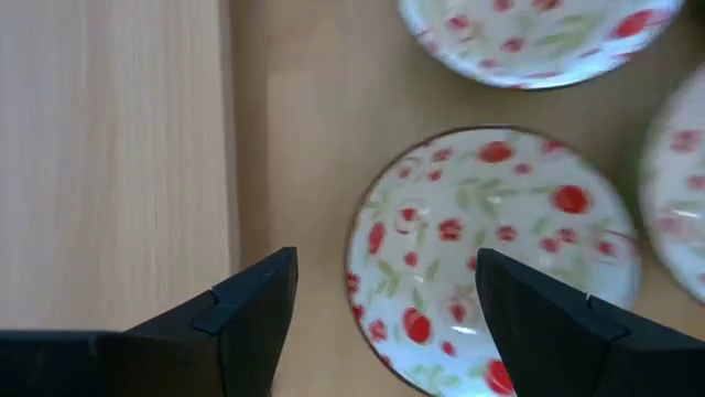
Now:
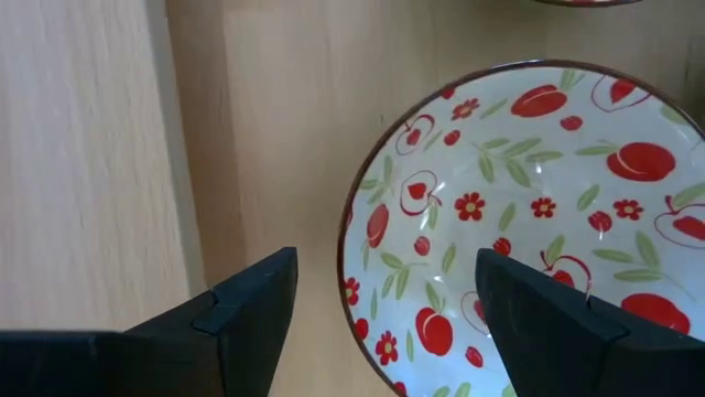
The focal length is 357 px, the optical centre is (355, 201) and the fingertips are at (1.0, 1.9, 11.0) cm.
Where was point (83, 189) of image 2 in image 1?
[159, 197]
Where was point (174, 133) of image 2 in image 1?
[230, 159]
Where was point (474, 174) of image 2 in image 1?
[452, 204]
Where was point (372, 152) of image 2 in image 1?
[374, 180]
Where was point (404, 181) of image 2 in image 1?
[398, 206]
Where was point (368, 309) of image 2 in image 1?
[365, 300]
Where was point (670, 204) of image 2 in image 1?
[594, 231]
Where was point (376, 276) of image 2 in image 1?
[373, 277]
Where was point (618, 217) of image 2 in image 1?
[562, 241]
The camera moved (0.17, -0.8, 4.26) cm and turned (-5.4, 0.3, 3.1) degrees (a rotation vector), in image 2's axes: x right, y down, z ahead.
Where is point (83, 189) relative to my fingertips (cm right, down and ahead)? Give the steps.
Same point in image 1: (159, 197)
Lens distortion: small
Corrected for the turn = (159, 197) rotated by (5.4, -0.3, -3.1) degrees = (155, 174)
Disparity in x = 155 - 83 = 72 px
Pixels from centre = 155 - 355 = -200 px
Depth = (focal length * move right - pixels from centre * move ahead) / disparity = (357 * 0.17 - (-200) * 4.26) / 72 = (60.69 - (-852)) / 72 = 912.69 / 72 = 12.7 cm
Right of the camera = (x - centre x) * depth / focal length = (83 - 355) * 12.7 / 357 = -9.7 cm
Down from the camera = (y - centre y) * depth / focal length = (189 - 201) * 12.7 / 357 = -0.4 cm
From the fingertips = (right, down, depth) - fingertips = (-9.7, -0.4, 12.7) - (1.0, 1.9, 11.0) = (-10.7, -2.3, 1.7) cm
If I closed now, would that point be between the fingertips? no
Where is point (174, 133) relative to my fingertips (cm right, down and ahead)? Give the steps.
Same point in image 1: (230, 159)
Lens distortion: small
Corrected for the turn = (230, 159) rotated by (5.4, -0.3, -3.1) degrees = (223, 131)
Disparity in x = 223 - 174 = 49 px
Pixels from centre = 223 - 355 = -132 px
Depth = (focal length * move right - pixels from centre * move ahead) / disparity = (357 * 0.17 - (-132) * 4.26) / 49 = (60.69 - (-562.32)) / 49 = 623.01 / 49 = 12.7 cm
Right of the camera = (x - centre x) * depth / focal length = (174 - 355) * 12.7 / 357 = -6.4 cm
Down from the camera = (y - centre y) * depth / focal length = (133 - 201) * 12.7 / 357 = -2.4 cm
From the fingertips = (right, down, depth) - fingertips = (-6.4, -2.4, 12.7) - (1.0, 1.9, 11.0) = (-7.4, -4.3, 1.7) cm
If I closed now, would that point be between the fingertips? no
